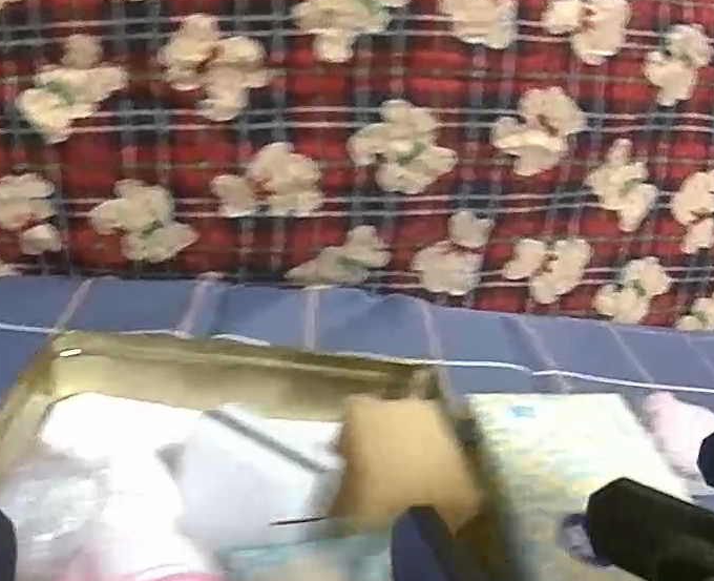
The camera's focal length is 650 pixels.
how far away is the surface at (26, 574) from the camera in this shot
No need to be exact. About 16 cm.
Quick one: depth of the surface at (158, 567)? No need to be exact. About 17 cm.
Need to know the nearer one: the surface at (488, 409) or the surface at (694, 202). The surface at (488, 409).
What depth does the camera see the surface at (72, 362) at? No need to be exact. About 30 cm.
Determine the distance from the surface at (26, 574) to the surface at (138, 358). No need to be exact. About 16 cm.
